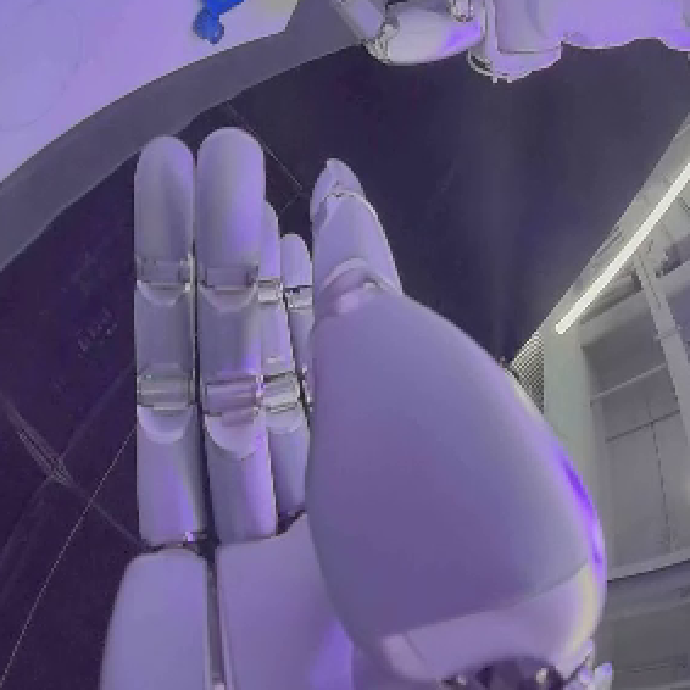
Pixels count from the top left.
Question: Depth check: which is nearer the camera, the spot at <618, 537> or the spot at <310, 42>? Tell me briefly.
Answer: Pretty sure it's the spot at <310, 42>.

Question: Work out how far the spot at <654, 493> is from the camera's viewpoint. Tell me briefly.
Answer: Depth: 4.8 ft.

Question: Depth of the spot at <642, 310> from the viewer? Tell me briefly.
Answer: Somewhere near 6.5 ft.

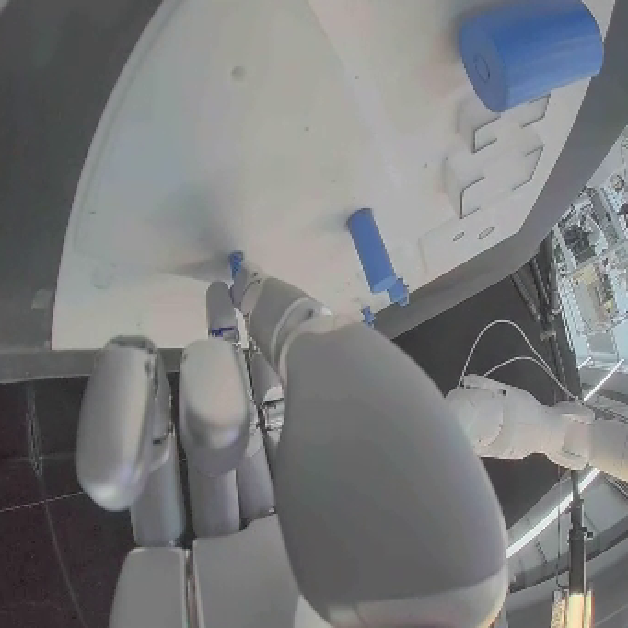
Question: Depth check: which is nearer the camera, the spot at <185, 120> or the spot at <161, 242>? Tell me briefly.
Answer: Pretty sure it's the spot at <185, 120>.

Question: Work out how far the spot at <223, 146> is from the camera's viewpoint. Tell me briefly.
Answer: Depth: 0.3 ft.

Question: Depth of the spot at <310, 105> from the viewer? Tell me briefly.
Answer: Somewhere near 0.3 ft.

